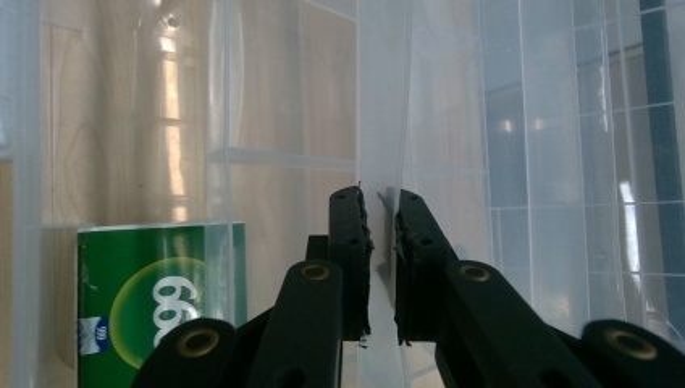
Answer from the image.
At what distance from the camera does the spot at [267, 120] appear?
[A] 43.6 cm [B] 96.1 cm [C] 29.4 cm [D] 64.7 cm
[C] 29.4 cm

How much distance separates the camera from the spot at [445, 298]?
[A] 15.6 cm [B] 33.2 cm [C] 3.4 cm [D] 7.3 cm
[D] 7.3 cm

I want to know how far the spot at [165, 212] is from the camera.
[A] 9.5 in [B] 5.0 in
[A] 9.5 in

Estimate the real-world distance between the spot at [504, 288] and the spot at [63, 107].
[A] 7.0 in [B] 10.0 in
[B] 10.0 in

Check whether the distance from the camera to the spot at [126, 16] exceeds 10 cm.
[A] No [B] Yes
[B] Yes

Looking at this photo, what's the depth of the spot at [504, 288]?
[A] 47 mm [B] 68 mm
[B] 68 mm

